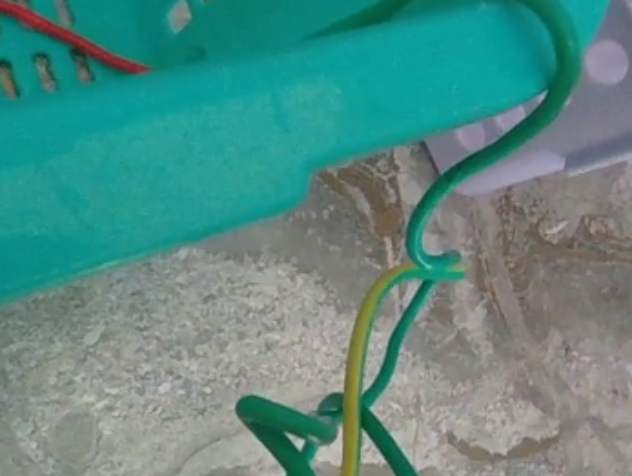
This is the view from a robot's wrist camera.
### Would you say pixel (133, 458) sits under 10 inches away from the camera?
Yes.

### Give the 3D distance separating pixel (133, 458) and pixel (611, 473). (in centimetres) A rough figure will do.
15 centimetres.

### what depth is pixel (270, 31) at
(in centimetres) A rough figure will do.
14 centimetres.

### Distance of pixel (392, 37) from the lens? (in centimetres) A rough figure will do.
8 centimetres.

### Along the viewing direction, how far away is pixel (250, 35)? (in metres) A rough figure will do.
0.15 metres.

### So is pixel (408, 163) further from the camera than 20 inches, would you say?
No.

